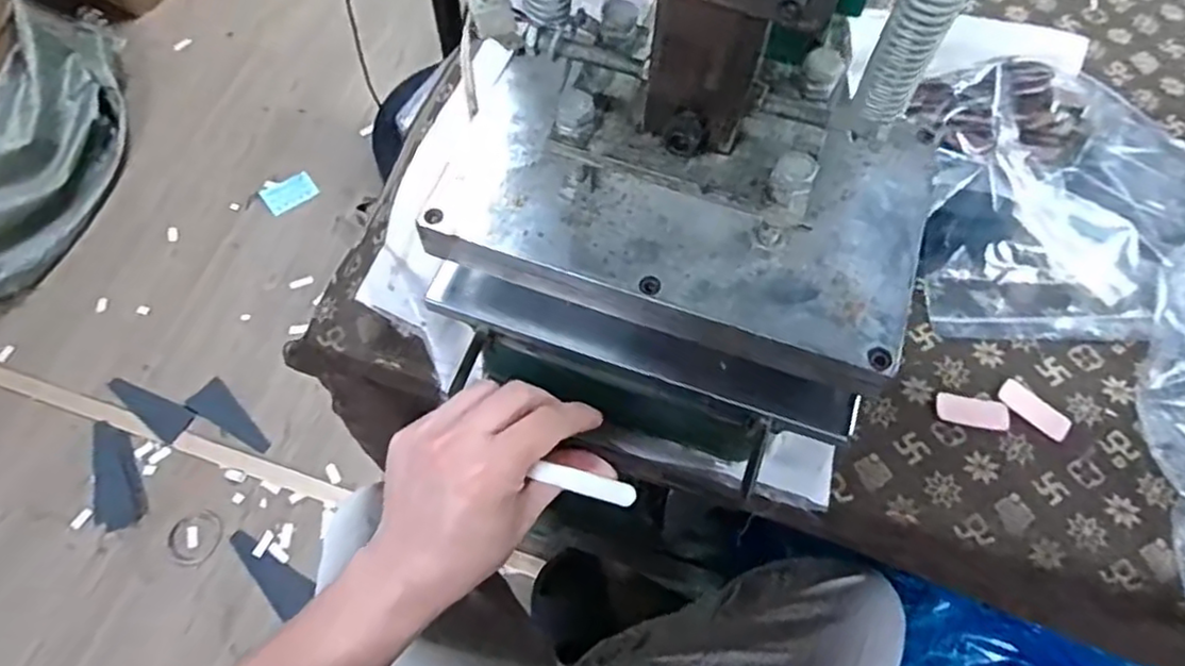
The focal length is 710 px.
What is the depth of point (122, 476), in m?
1.255
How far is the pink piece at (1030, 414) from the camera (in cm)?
52.0
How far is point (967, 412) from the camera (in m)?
0.515
